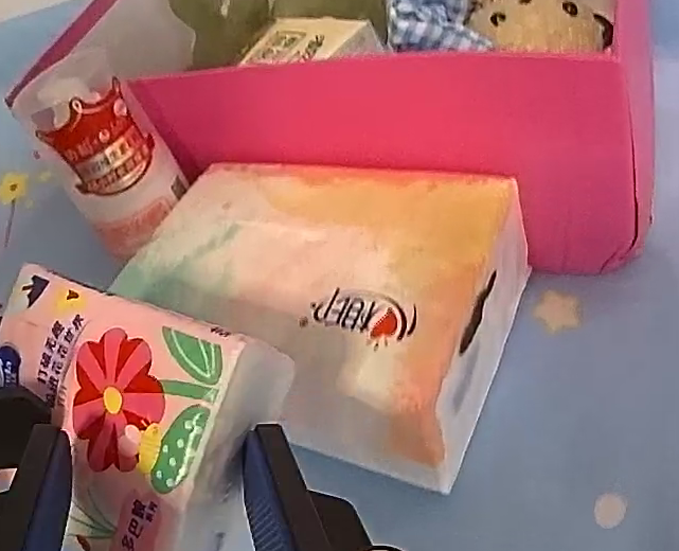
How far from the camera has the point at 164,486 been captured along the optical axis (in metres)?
0.110

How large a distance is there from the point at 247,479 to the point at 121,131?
15.5cm

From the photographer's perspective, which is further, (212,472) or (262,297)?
(262,297)

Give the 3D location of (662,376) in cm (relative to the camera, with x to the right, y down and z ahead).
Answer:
(10.7, 3.1, 19.2)

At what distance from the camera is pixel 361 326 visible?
17.4 centimetres

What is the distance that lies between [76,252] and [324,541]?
29.9cm

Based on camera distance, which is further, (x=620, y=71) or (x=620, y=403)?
(x=620, y=403)

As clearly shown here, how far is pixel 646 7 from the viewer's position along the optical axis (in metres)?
0.240

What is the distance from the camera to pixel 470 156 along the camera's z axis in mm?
205

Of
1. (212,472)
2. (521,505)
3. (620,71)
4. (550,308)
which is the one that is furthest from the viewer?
(550,308)

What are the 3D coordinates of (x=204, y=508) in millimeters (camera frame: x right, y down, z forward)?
(-23, 43, 112)

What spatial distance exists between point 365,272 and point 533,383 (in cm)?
7.1

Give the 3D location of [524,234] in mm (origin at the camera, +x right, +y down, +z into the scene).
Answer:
(65, -14, 221)

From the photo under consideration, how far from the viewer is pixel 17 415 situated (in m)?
0.118

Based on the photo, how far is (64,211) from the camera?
379 millimetres

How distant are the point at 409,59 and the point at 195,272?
0.313ft

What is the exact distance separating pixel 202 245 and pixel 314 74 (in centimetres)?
6.8

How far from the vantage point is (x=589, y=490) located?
0.579ft

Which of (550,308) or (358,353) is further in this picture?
(550,308)

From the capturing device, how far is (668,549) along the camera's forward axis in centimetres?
15.6

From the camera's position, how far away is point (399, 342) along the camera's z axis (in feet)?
0.552

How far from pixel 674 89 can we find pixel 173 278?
24.0cm

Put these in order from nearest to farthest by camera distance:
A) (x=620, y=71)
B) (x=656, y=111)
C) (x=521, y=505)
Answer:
(x=620, y=71), (x=521, y=505), (x=656, y=111)
